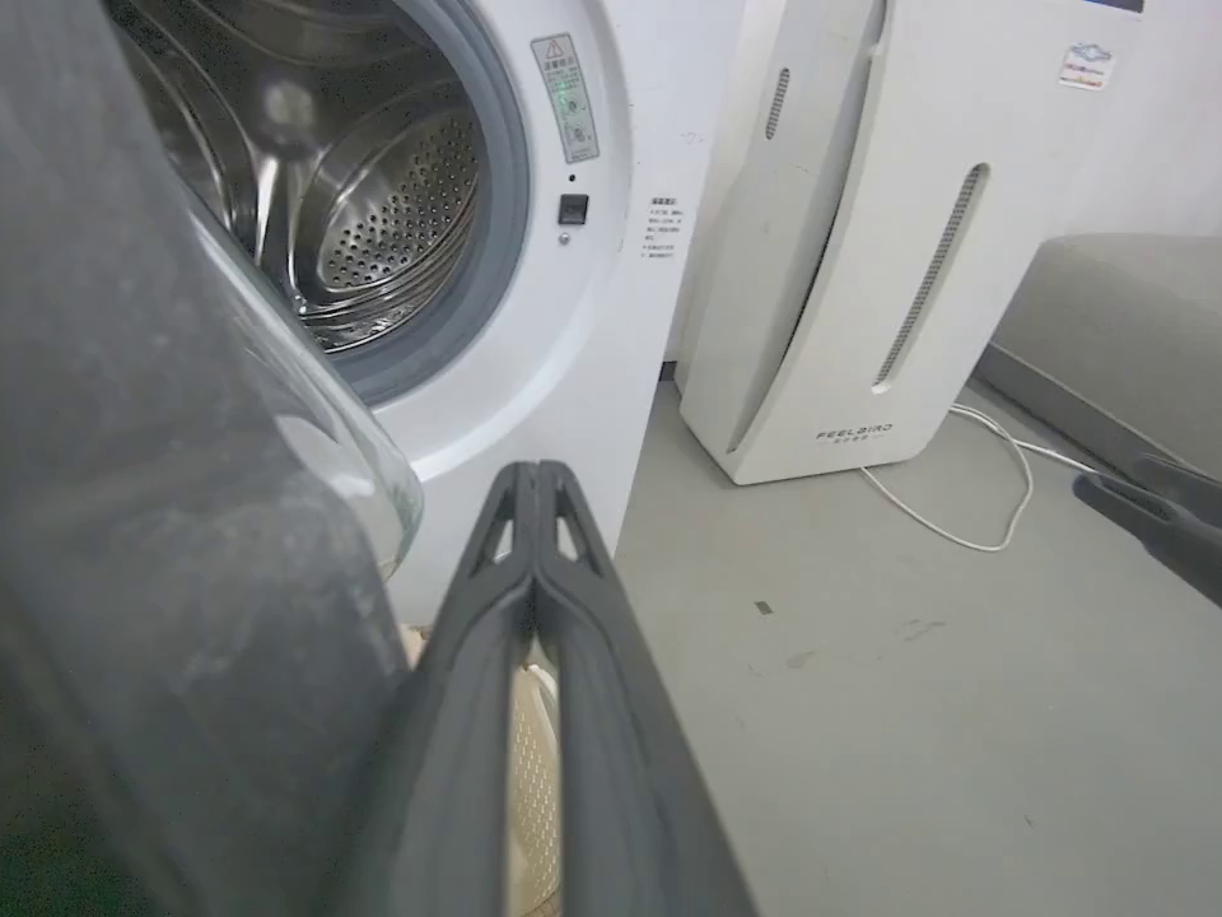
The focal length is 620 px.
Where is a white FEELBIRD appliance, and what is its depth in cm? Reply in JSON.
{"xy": [926, 131], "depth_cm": 65.6}
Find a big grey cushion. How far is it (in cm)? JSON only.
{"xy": [1180, 345], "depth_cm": 91.0}
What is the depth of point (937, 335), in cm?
86.0
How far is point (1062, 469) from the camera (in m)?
1.076
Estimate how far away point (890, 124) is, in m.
0.641
